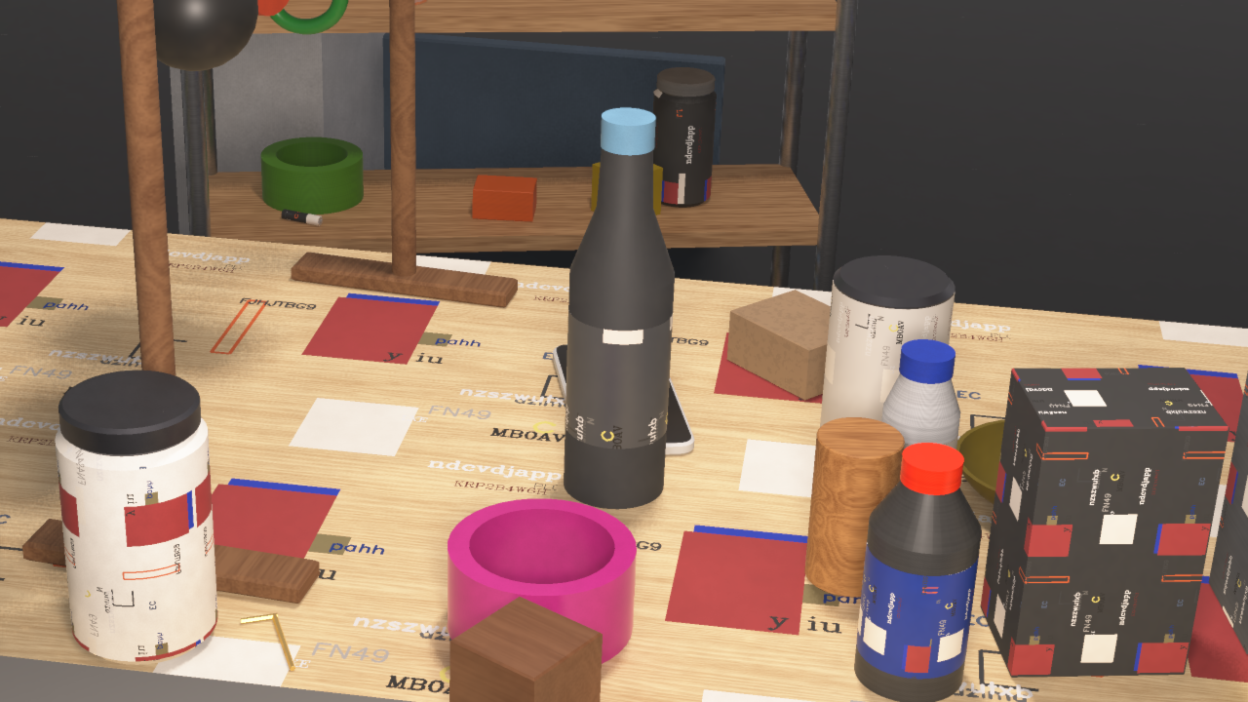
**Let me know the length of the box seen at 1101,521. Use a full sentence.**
End to end, the box seen at 1101,521 spans about 16.0 cm.

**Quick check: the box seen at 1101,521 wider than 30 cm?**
Nope

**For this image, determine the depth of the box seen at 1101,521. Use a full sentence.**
The depth of the box seen at 1101,521 is 104.0 cm.

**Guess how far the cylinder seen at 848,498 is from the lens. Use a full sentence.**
The range from the camera to the cylinder seen at 848,498 is 111.6 cm.

